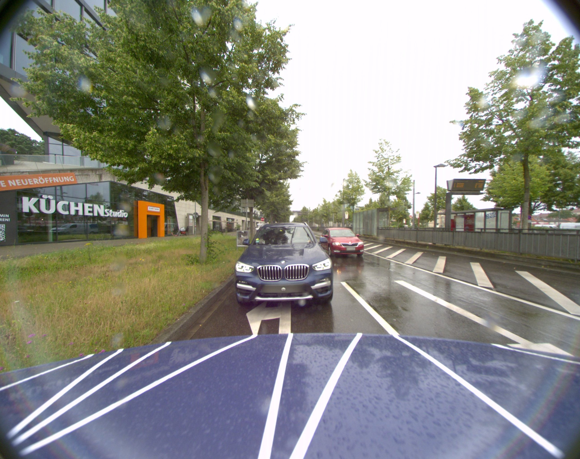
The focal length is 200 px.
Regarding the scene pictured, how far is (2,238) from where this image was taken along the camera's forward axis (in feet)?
38.5

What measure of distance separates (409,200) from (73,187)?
6505 cm

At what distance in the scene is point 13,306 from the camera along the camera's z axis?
354cm

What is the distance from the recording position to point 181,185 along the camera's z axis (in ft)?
23.1

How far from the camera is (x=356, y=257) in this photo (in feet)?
34.3

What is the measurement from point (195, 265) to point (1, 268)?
4681mm

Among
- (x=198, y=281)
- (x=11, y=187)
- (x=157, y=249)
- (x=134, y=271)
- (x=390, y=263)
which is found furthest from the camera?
(x=11, y=187)

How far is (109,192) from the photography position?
18.2 metres

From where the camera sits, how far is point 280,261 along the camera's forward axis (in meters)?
3.82

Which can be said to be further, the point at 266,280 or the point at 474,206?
the point at 474,206

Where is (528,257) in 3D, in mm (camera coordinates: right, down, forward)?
(8021, 880, 6873)

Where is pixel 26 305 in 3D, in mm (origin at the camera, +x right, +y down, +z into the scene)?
(-4627, 1280, 3564)

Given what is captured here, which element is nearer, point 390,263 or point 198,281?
point 198,281

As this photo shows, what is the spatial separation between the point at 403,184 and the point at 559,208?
26593mm

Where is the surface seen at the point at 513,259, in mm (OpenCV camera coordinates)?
(7973, 1003, 7308)

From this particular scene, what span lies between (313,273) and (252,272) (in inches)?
40.1

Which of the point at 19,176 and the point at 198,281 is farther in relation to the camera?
the point at 19,176

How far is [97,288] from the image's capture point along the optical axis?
15.0ft

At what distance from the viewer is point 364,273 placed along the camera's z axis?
714 centimetres

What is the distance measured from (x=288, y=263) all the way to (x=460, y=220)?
1139 inches

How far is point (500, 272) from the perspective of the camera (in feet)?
22.6

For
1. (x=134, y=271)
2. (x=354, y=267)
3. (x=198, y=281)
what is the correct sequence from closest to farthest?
1. (x=198, y=281)
2. (x=134, y=271)
3. (x=354, y=267)

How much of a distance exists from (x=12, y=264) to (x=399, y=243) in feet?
61.2
